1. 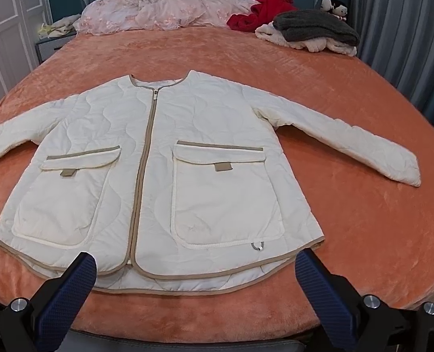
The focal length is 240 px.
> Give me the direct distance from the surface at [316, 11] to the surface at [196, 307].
53.3 inches
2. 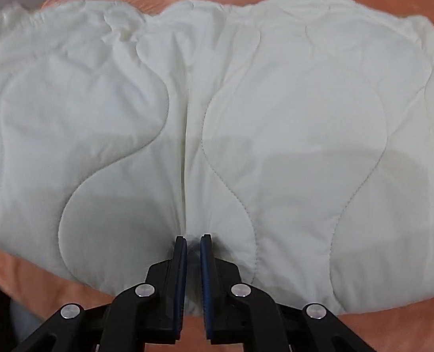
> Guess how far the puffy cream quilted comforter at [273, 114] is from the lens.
5.0 inches
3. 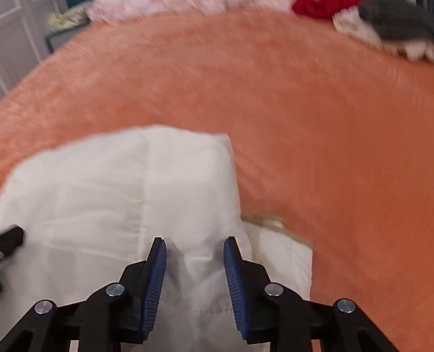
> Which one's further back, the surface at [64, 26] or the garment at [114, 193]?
the surface at [64, 26]
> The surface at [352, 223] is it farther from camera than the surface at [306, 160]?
no
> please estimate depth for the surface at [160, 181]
5.9 inches
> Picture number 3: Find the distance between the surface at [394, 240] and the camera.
8.5 inches
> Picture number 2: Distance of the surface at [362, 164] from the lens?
4.3 inches
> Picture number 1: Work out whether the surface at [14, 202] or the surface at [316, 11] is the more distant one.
the surface at [316, 11]
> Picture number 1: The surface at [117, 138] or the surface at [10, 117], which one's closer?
the surface at [117, 138]
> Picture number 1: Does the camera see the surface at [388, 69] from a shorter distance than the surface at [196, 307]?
no
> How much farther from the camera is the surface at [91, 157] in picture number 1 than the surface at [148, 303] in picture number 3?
12.6 inches
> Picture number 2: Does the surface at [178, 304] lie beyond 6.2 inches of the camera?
no
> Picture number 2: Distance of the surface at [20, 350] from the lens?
1.4 inches
